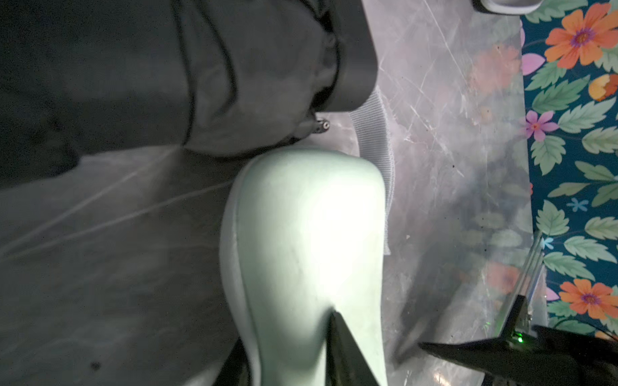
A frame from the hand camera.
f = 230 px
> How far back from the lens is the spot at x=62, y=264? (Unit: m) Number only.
0.063
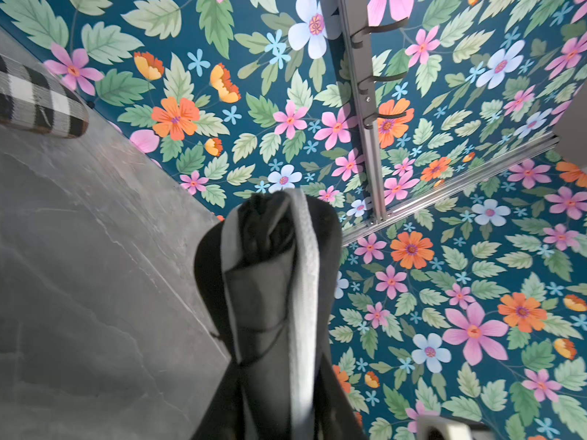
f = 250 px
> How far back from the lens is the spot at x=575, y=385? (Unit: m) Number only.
0.558
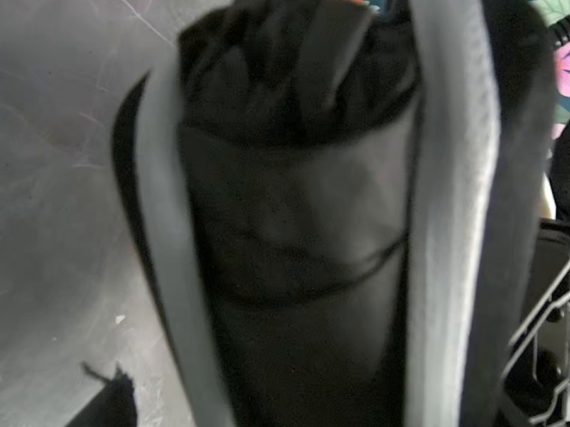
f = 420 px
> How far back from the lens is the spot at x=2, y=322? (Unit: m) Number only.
0.179
